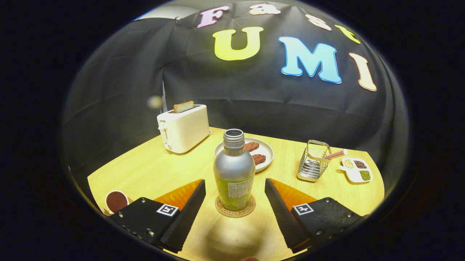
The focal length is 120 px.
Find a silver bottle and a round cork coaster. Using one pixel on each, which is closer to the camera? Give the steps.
Silver bottle: at (234, 163), depth ≈ 13.8 cm
Round cork coaster: at (241, 213), depth ≈ 19.7 cm
Comparison: 13.8 < 19.7
Closer to the camera: silver bottle
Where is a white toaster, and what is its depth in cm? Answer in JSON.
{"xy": [183, 126], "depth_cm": 39.9}
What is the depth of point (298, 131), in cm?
54.3
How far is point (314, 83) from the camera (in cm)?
40.8
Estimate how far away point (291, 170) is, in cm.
31.0
